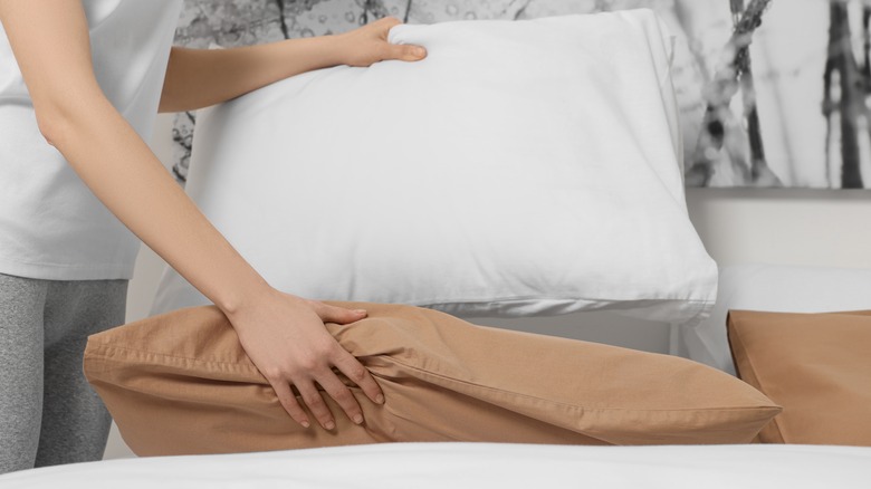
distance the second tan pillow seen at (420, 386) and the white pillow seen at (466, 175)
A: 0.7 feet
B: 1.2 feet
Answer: B
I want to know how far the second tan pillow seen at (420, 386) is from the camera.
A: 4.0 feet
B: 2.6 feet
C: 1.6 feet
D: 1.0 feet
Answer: A
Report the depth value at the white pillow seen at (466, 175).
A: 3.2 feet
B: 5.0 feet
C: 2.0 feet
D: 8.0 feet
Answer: B
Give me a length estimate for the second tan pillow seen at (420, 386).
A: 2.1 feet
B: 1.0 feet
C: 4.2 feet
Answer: A
